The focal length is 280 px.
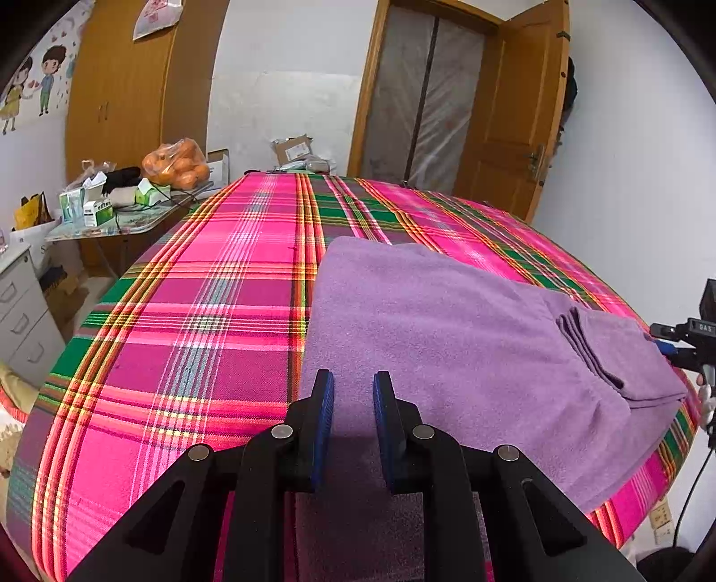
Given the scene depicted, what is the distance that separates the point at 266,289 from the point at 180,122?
147.2 cm

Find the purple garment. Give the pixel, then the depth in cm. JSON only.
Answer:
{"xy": [447, 349], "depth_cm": 15.4}

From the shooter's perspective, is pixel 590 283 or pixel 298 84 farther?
pixel 298 84

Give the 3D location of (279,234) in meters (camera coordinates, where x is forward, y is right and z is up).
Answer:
(0.281, -0.082, 0.079)

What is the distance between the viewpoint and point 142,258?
20.7 cm

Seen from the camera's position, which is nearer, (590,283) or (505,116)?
(590,283)

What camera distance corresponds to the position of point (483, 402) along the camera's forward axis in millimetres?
130

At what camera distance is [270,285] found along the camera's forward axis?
8.04 inches

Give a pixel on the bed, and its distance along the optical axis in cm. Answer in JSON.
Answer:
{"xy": [188, 340], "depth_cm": 14.5}

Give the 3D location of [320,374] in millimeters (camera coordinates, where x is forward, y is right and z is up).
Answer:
(111, -15, -28)

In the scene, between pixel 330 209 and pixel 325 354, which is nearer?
pixel 325 354

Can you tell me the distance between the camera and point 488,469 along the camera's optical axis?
0.064m

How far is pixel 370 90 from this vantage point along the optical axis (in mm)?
1266

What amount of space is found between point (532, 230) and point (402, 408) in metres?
0.706

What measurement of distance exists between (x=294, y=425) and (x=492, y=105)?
194.4 cm

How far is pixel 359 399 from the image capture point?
0.123m

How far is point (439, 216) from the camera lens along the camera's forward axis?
0.454m

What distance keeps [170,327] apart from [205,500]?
13.5 cm

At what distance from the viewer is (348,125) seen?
1.403 m
